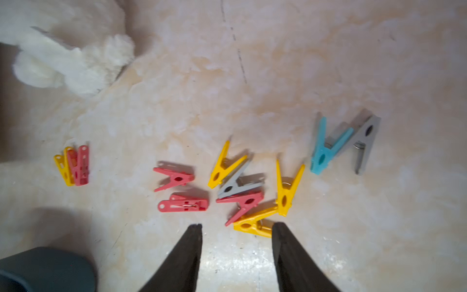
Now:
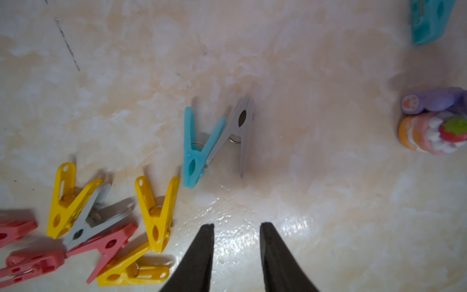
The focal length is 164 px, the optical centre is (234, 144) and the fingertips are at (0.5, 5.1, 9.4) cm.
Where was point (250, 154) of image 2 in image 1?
[367, 159]
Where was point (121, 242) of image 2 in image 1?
[256, 202]
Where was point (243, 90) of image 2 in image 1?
[368, 111]
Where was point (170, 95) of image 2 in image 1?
[307, 106]
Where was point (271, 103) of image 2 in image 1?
[389, 124]
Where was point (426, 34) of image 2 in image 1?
out of view
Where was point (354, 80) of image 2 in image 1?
out of view
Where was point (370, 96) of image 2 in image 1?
out of view
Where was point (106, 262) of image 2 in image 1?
[242, 214]
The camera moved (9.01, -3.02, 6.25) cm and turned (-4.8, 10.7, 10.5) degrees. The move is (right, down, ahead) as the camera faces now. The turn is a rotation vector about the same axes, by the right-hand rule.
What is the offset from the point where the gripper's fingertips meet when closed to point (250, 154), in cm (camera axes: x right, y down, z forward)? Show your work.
Match in image 1: (367, 159)
Lens distortion: small
With the camera's turn undone = (367, 159) rotated by (4.8, -10.7, -10.5) degrees = (322, 125)
Shift in x = 322 − 250 = 72 px
Pixels from centre = 322 − 234 = 88 px
Depth = (focal length × move right − pixels from centre × move ahead) / shift = (164 × 9.01 − 88 × 6.25) / 72 = (1477.64 − 550) / 72 = 927.64 / 72 = 12.9 cm
Right of the camera = (x − centre x) × depth / focal length = (250 − 234) × 12.9 / 164 = 1.3 cm
Down from the camera = (y − centre y) × depth / focal length = (154 − 144) × 12.9 / 164 = 0.8 cm
Offset = (right, down, depth) − fingertips = (1.3, 0.8, 12.9) − (0.5, 5.1, 9.4) = (0.8, -4.3, 3.5) cm
Between the fingers? no
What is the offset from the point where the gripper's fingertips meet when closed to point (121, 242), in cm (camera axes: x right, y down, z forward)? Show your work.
Match in image 1: (256, 202)
Lens distortion: small
With the camera's turn undone = (256, 202) rotated by (4.8, -10.7, -10.5) degrees = (234, 184)
Shift in x = 234 − 121 = 113 px
Pixels from centre = 234 − 234 = 0 px
Depth = (focal length × move right − pixels from centre × move ahead) / shift = (164 × 9.01 − 0 × 6.25) / 113 = (1477.64 − 0) / 113 = 1477.64 / 113 = 13.1 cm
Right of the camera ≈ -9.0 cm
Down from the camera ≈ 7.4 cm
Offset = (right, down, depth) − fingertips = (-9.0, 7.4, 13.1) − (0.5, 5.1, 9.4) = (-9.5, 2.3, 3.7) cm
Between the fingers? no
